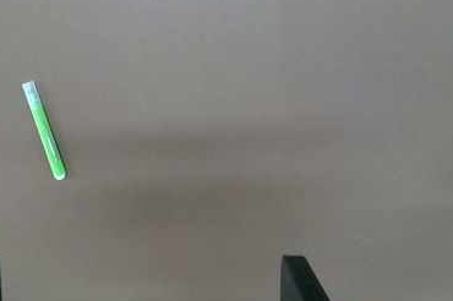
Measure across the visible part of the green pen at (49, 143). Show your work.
Real span ≈ 13.1 cm
Opposite edges: (27, 82), (62, 178)
Apparent span = √((62 − 27)² + (178 − 82)²) = 102 px
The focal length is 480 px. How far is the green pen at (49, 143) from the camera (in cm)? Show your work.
Depth = focal length × real span ÷ apparent span = 480 × 13.1 ÷ 102 = 61.6 cm
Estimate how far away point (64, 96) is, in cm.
59.8
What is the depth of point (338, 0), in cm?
56.3
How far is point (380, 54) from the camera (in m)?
0.571
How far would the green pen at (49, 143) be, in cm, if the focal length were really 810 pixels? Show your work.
Depth = focal length × real span ÷ apparent span = 810 × 13.1 ÷ 102 = 104.0 cm
